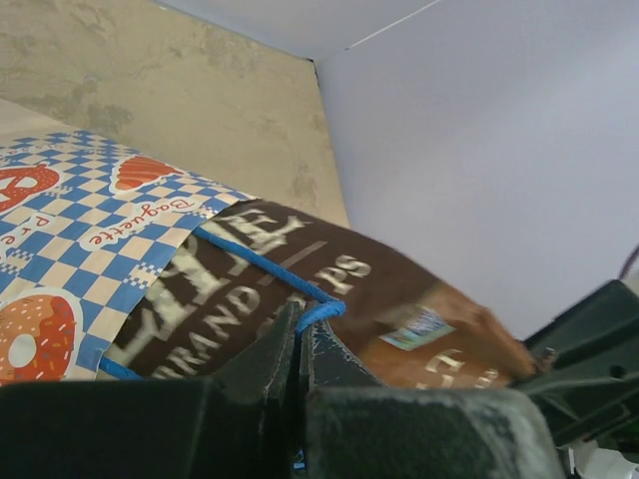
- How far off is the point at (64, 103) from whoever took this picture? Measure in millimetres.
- Roughly 459 millimetres
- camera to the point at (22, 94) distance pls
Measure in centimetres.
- Roughly 42.5 centimetres
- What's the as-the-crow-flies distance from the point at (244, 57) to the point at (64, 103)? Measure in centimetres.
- Roughly 36.7 centimetres
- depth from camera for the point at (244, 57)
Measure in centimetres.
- Roughly 73.3 centimetres
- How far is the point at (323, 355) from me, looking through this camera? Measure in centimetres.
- Roughly 9.0 centimetres
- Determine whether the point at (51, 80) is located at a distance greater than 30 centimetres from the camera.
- Yep
